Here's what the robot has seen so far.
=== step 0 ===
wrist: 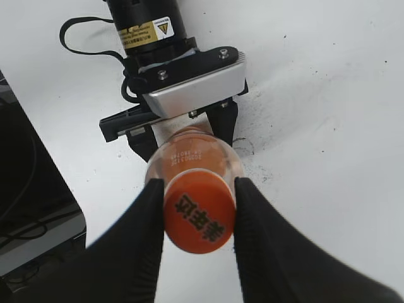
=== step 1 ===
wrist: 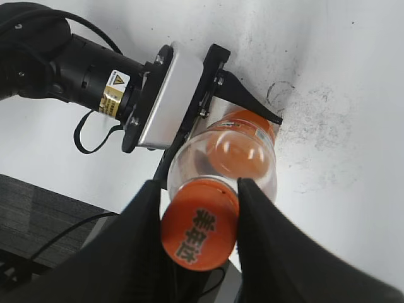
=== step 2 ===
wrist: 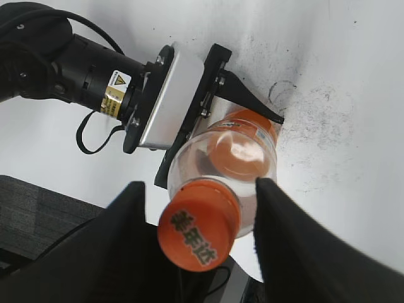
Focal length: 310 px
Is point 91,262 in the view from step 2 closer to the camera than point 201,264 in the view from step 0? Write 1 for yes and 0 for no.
1
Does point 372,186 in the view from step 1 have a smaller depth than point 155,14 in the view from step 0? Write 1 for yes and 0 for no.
0
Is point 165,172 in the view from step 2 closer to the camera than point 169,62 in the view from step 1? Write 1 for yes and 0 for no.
0
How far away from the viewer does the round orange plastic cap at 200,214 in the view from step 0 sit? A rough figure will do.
around 11 cm
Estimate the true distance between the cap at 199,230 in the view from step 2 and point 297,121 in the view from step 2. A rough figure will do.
around 25 cm
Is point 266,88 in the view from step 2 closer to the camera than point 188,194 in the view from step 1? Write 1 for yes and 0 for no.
0
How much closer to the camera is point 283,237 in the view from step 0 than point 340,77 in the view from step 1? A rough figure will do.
23 cm
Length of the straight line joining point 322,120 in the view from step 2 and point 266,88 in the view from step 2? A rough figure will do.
around 7 cm
